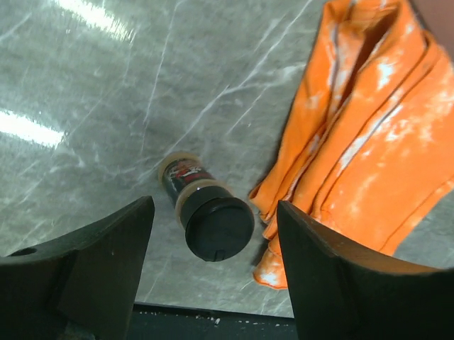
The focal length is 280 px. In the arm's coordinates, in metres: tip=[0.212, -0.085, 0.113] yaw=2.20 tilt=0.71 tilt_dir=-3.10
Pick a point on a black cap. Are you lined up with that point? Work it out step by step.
Black cap: at (213, 225)
Spot straight below the gripper: (212, 202)
Gap right in the image: about -0.002 m
Gap up in the image: about -0.011 m
Image right, in the arm's axes = (cos(yaw), sin(yaw)) = (cos(2.20), sin(2.20)) = (-0.589, 0.808)
Image up, in the arm's axes = (-sin(yaw), cos(yaw)) = (-0.808, -0.589)
Move = gap right * image right + gap up * image up = -0.002 * (-0.589, 0.808) + (-0.011) * (-0.808, -0.589) = (0.010, 0.005) m
New position = tip + move = (0.212, -0.085) + (0.010, 0.005) = (0.222, -0.080) m
Length of the move = sqrt(0.010^2 + 0.005^2) = 0.011 m
Lined up (within 0.02 m)? 0.011 < 0.02, so yes
